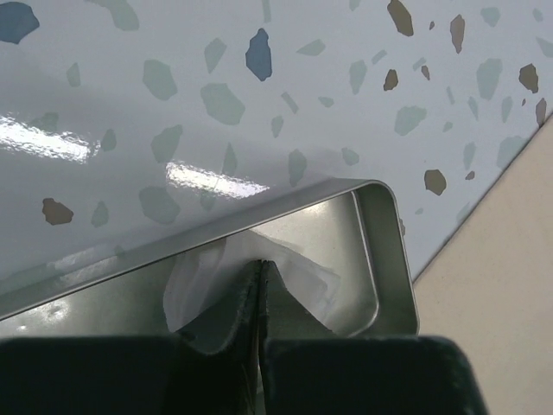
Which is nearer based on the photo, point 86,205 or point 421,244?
point 86,205

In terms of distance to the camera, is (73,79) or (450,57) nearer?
(73,79)

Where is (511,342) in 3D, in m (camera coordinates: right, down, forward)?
(0.165, 0.095, 0.238)

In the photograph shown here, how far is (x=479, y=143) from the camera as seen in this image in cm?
21.0

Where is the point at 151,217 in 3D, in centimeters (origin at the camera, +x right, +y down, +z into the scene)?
(-5.3, 0.3, 13.7)

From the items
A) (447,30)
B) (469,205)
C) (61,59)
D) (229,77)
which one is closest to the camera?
(61,59)

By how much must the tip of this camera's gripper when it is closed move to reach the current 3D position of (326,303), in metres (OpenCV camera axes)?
(0.031, 0.023, 0.023)

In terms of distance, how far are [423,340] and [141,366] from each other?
28 millimetres

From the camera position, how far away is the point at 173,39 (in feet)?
0.43

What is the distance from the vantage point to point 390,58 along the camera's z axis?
17.5 centimetres

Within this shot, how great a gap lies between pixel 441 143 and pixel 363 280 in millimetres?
92

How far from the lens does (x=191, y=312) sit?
14.4cm

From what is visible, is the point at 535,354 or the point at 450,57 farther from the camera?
the point at 535,354

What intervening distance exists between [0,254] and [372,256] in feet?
0.53

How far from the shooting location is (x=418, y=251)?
19.7 centimetres

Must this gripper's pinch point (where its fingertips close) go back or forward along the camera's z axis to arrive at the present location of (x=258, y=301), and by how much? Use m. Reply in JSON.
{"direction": "back", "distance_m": 0.048}

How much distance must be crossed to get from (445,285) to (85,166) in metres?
0.20

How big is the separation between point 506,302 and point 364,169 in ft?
0.50

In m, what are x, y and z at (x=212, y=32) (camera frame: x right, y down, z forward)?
(-0.029, -0.074, 0.138)

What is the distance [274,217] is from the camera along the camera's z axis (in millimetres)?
135

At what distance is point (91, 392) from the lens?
0.100 ft

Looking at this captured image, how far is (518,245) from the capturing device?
0.757ft

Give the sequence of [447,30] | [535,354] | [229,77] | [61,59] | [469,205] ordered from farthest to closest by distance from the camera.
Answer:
1. [535,354]
2. [469,205]
3. [447,30]
4. [229,77]
5. [61,59]

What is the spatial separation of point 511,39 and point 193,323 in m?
0.25

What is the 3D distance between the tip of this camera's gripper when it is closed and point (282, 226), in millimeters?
22

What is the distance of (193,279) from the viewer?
0.470 feet

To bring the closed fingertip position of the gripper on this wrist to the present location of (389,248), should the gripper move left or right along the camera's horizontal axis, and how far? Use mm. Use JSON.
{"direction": "right", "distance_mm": 62}
